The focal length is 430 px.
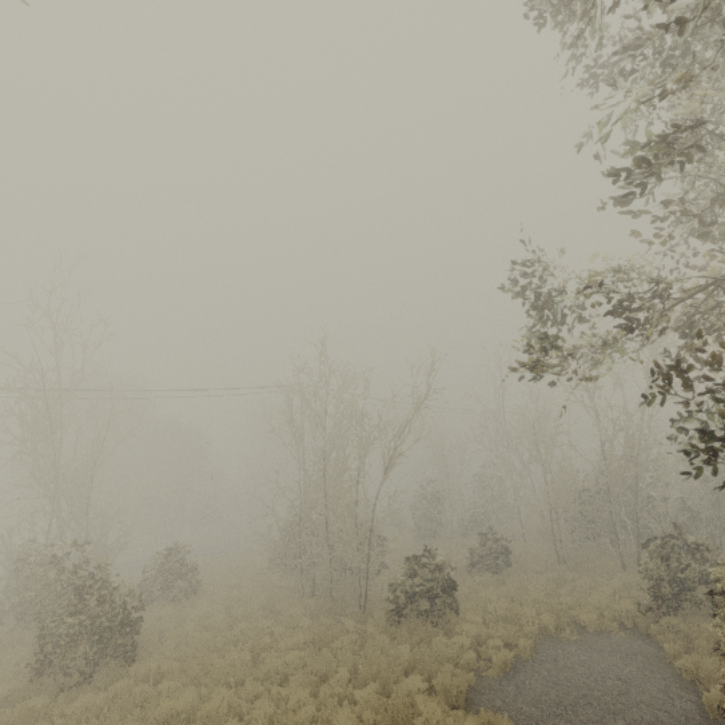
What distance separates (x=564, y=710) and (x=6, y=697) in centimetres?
1497

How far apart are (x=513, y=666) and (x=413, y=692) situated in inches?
124

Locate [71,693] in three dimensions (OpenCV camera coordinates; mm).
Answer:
(-7753, 8888, 11617)

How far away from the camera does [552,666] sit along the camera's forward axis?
11.3 metres

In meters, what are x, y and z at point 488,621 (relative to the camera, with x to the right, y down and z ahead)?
(4.27, 8.81, 14.27)

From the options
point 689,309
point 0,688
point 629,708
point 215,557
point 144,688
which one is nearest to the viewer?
point 689,309

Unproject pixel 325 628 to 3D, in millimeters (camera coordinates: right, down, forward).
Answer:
(-1182, 8621, 13780)

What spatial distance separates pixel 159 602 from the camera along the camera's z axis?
20248mm

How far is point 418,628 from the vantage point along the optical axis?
46.1 ft

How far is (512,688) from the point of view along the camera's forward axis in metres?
10.4

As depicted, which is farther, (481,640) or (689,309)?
(481,640)

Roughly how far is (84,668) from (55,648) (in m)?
1.08

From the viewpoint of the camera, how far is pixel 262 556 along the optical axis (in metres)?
31.2

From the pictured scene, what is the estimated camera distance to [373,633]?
13.8m

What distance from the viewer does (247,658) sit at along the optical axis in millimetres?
12793

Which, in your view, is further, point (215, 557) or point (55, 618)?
point (215, 557)

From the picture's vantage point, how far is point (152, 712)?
33.6 ft

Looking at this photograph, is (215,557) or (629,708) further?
(215,557)

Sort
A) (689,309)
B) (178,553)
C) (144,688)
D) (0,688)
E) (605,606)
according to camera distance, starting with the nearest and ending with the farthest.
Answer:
(689,309) → (144,688) → (0,688) → (605,606) → (178,553)

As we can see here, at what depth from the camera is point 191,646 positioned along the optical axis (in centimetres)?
1376
